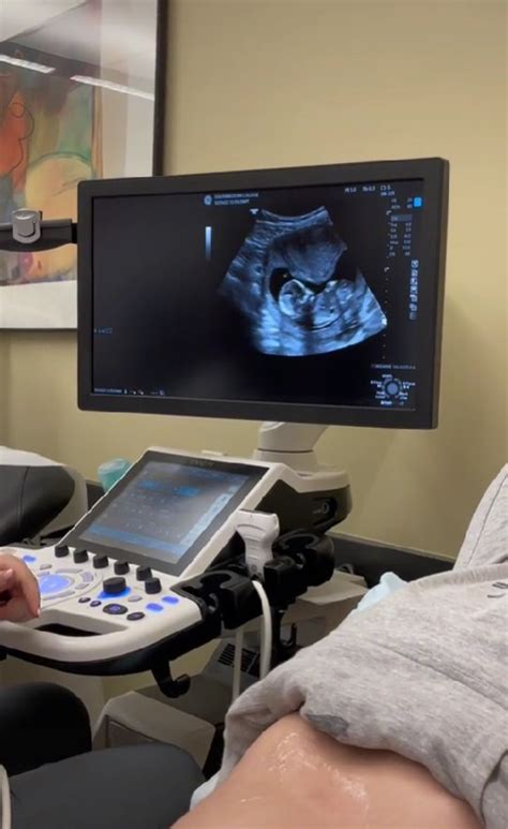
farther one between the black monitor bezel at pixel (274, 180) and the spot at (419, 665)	the black monitor bezel at pixel (274, 180)
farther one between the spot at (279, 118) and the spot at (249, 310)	the spot at (279, 118)
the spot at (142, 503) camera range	1.78 metres
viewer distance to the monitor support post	1.84 metres
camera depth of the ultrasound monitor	1.77 metres
